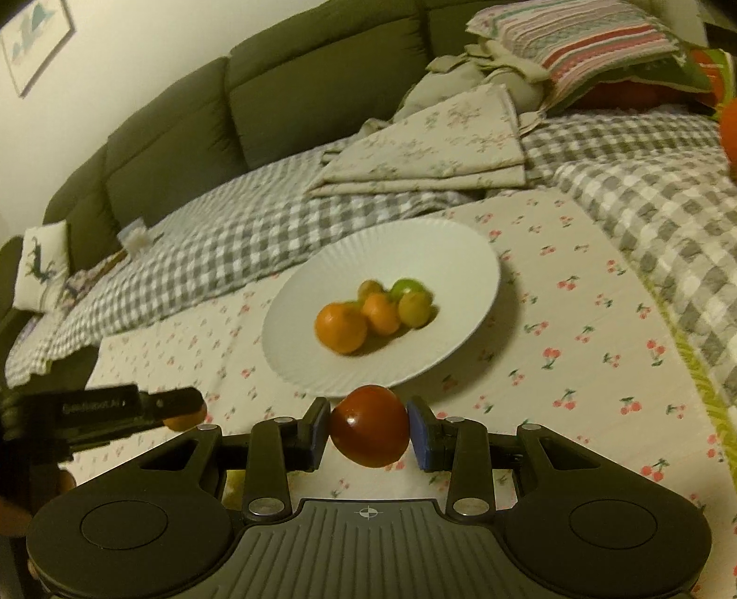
* **front-most of the smaller orange fruit @ (380,312), the cherry-print cloth @ (579,334):** the cherry-print cloth
* **nearer the camera, the dark red tomato @ (370,432) or the grey checked blanket @ (214,231):** the dark red tomato
* **the smaller orange fruit @ (380,312) to the grey checked blanket @ (214,231) dist:** 0.38 m
* **depth of the surface at (440,133):** 0.49 m
